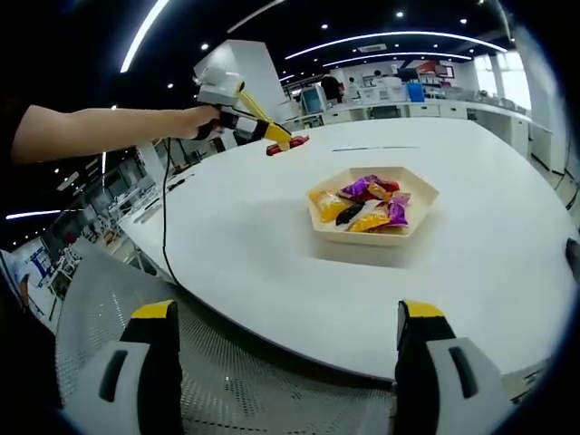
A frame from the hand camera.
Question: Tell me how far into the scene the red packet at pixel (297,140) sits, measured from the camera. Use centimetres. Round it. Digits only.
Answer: 31

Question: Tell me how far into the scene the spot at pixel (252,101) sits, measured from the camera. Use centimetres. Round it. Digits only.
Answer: 28

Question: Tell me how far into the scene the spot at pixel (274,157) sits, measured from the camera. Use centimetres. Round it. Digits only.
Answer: 78

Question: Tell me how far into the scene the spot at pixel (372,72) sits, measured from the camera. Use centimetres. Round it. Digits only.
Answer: 432

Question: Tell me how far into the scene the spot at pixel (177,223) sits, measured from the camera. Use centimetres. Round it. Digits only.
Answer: 53

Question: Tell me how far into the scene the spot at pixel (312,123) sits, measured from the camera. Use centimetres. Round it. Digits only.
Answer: 254

